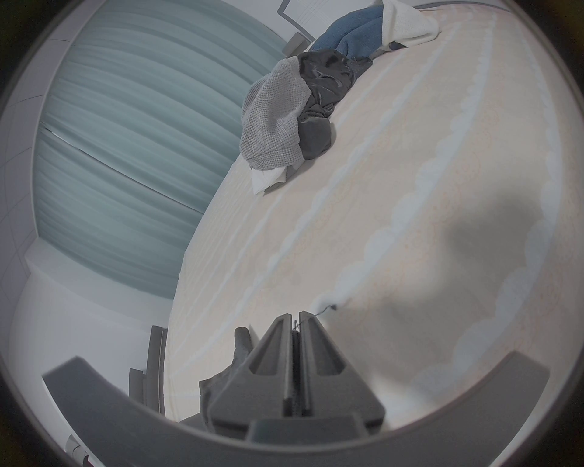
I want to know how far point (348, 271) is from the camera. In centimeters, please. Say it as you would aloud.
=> Ten centimetres
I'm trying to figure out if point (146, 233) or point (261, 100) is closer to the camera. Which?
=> Point (261, 100)
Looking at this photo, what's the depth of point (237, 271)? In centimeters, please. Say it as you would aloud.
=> Twenty-four centimetres
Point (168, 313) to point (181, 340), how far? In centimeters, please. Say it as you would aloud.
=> Two hundred twenty-four centimetres
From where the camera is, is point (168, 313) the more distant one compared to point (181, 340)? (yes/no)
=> Yes
